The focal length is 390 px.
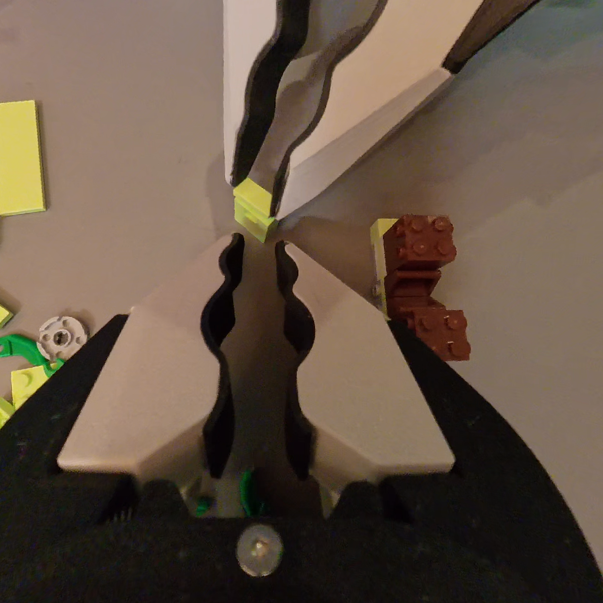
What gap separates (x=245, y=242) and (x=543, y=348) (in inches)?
5.03

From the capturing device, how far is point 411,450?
7.0 centimetres

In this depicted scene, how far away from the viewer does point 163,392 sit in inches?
2.96

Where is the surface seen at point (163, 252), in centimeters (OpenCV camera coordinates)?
(-5.4, -2.0, 14.7)

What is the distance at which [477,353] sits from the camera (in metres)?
0.16

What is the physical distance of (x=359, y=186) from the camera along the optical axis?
0.17m

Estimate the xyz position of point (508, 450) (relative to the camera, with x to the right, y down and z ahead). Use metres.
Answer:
(0.035, 0.025, 0.071)

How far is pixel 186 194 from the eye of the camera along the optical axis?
15.3cm

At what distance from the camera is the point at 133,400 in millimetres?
73

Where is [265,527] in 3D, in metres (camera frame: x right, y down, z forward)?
(-0.005, 0.030, 0.054)

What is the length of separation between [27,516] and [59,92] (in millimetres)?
165

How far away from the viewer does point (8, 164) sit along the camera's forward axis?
0.455 ft

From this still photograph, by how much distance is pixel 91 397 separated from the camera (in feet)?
0.24

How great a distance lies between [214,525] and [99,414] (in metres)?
0.03

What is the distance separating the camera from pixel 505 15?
0.08 m
